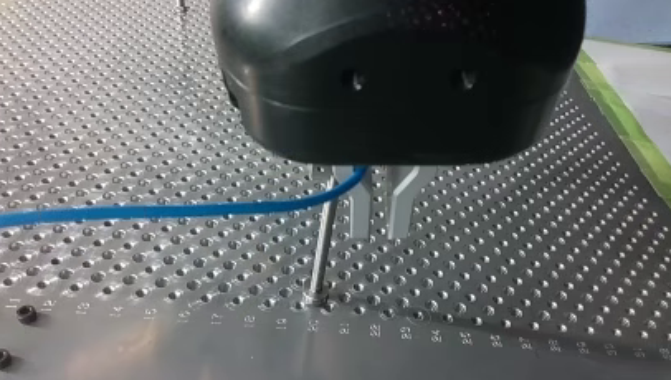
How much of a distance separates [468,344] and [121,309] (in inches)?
8.58

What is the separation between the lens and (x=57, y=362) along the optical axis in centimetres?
27.5

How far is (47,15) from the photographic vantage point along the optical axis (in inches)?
24.54

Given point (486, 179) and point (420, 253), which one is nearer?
point (420, 253)

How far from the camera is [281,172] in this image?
1.434ft

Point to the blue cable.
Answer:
(151, 212)

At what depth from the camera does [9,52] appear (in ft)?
1.78

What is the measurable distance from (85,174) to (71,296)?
0.412 feet

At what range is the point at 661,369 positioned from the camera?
32.3 cm

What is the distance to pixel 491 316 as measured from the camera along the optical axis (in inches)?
13.40

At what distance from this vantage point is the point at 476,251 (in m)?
0.39

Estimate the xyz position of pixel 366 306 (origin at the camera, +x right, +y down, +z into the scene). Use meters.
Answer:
(0.020, 0.078, 0.333)

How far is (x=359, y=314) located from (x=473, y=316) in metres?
0.08

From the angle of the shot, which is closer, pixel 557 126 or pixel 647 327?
pixel 647 327

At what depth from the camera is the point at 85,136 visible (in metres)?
0.44

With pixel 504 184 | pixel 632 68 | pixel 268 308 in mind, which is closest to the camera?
pixel 268 308

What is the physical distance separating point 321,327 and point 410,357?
0.06 meters

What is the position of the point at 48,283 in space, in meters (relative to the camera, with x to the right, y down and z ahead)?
(-0.179, 0.058, 0.316)
